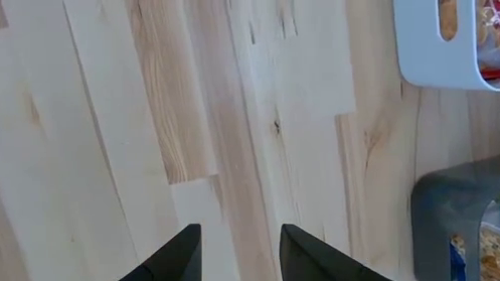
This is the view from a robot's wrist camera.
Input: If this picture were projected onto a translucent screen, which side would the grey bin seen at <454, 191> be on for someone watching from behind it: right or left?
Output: left
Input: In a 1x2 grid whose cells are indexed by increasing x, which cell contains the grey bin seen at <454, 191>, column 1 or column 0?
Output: column 1
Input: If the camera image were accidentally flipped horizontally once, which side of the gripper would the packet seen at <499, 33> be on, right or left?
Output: left
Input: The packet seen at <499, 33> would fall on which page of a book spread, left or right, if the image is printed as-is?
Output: right
